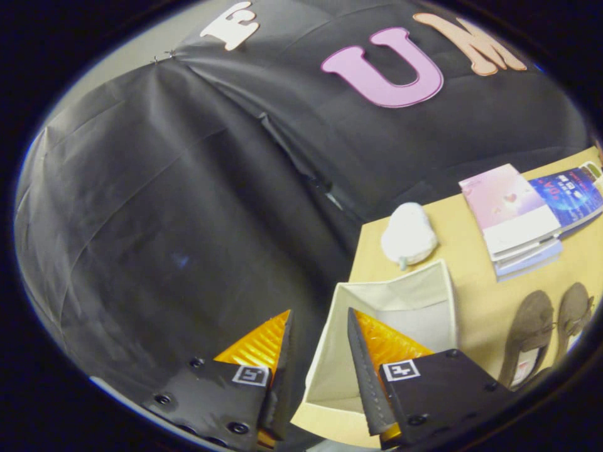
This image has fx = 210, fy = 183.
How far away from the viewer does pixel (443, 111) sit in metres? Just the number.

0.421

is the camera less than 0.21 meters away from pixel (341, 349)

no

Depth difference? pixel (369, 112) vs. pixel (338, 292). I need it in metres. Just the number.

0.209

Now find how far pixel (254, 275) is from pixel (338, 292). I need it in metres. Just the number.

0.262

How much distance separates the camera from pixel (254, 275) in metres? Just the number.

0.515

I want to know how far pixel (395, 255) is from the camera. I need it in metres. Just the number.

0.430

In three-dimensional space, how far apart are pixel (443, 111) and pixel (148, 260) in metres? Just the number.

0.919

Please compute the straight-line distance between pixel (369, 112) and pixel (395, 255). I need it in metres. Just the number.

0.510

